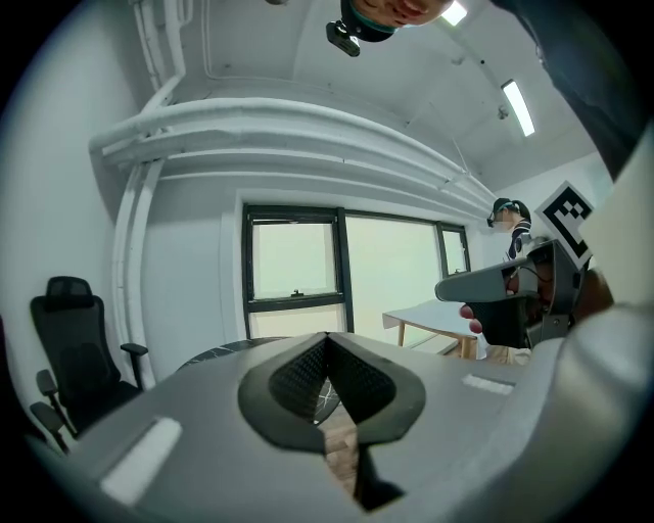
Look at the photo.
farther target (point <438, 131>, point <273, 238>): point <438, 131>
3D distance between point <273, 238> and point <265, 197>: 0.37 m
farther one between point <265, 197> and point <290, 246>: point <290, 246>
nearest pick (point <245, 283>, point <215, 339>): point <215, 339>
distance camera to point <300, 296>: 1.35 m
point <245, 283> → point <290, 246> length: 0.51 m
